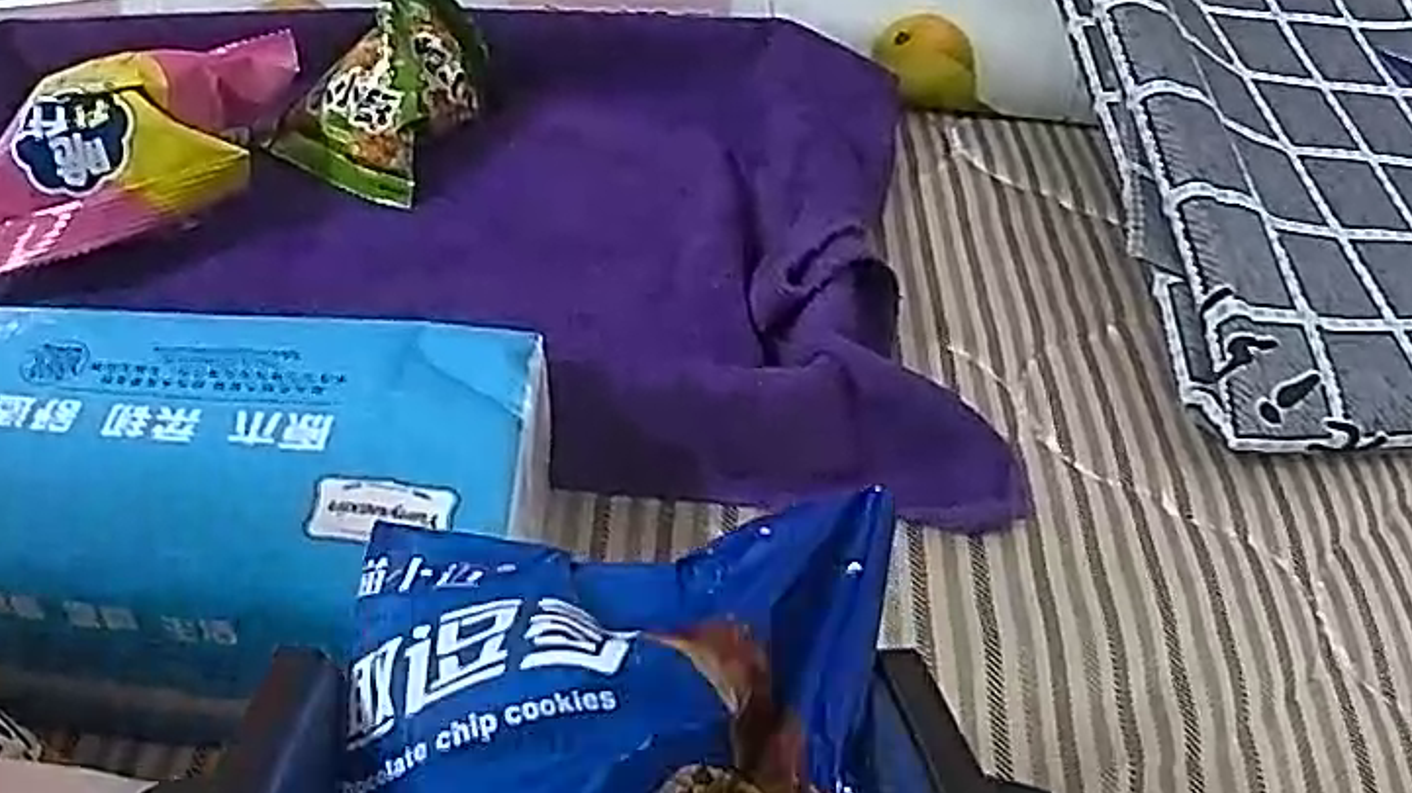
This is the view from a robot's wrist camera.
- Between the grey checked cloth at pixel 1293,75 and the blue chocolate chip cookie packet at pixel 586,766, how far is it in millimetres? Just the number.
= 428
- nearer the camera? the green snack packet at pixel 412,75 or the blue chocolate chip cookie packet at pixel 586,766
= blue chocolate chip cookie packet
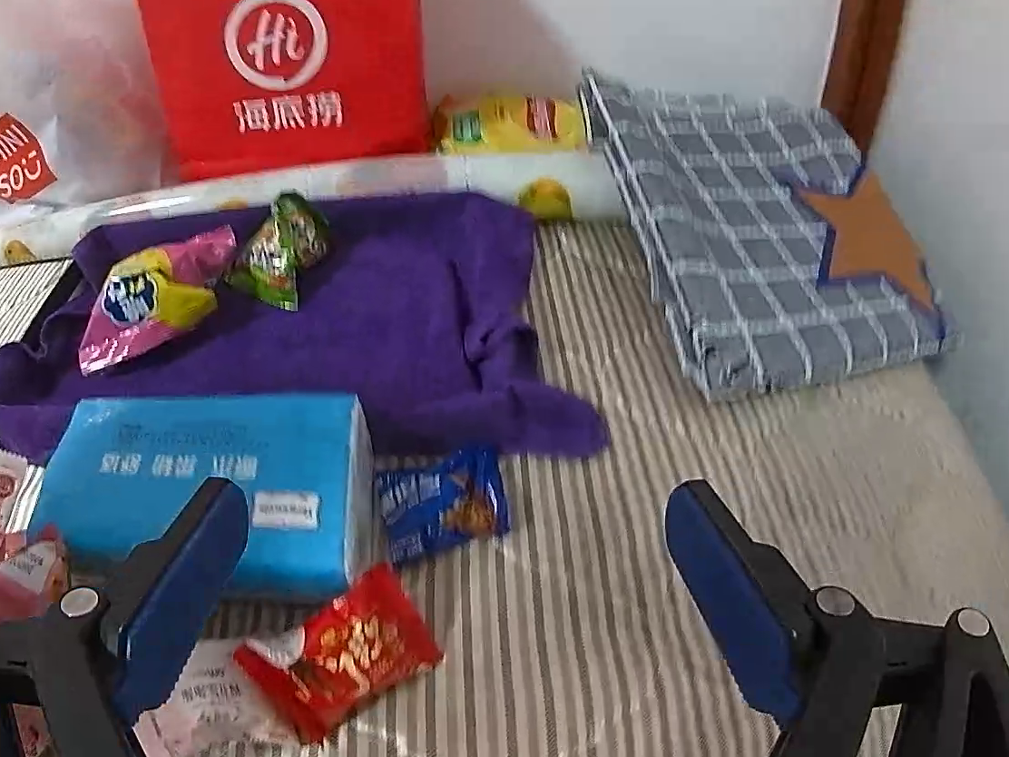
- Between the blue tissue pack at pixel 130,461 and the red packet at pixel 367,641, how far is it in millimetres? Just the number.
= 126
- nearer the camera? the red packet at pixel 367,641 or the red paper bag at pixel 281,10
= red packet
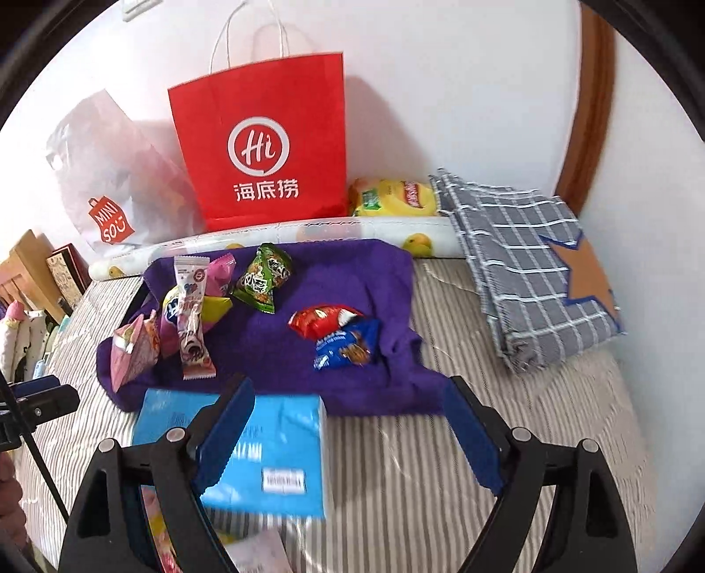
- Between the red paper bag at pixel 260,130 and the pale pink packet at pixel 189,269, how far is it in millimetres? Just the number.
= 190
